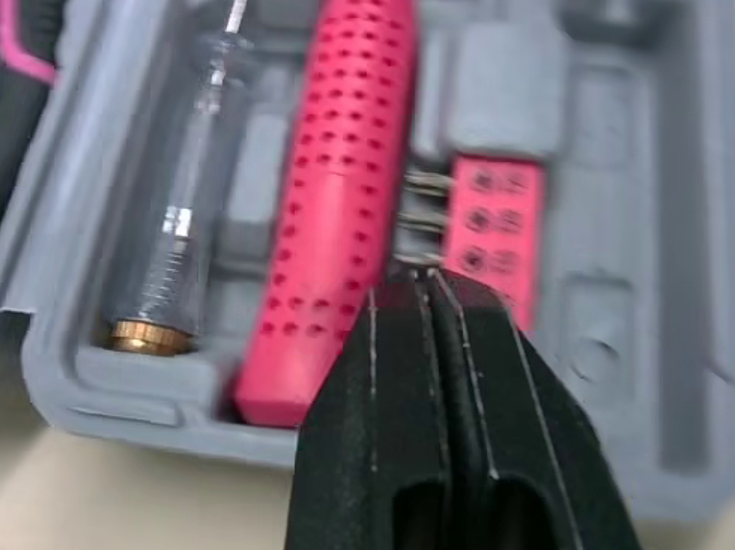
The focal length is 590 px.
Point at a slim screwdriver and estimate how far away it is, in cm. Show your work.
Pixel: (346, 166)
Opposite edges: (289, 165), (397, 190)
Size in pixels = sqrt((397 - 289)**2 + (190 - 165)**2) = 111 px
True size ~ 2.2 cm
Depth = focal length * true size / size in pixels = 590 * 2.2 / 111 = 11.7 cm
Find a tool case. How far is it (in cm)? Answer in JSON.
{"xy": [582, 53], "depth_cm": 13.3}
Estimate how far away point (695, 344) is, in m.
0.10
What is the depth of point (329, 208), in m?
0.11
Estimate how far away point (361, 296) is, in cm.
10.5
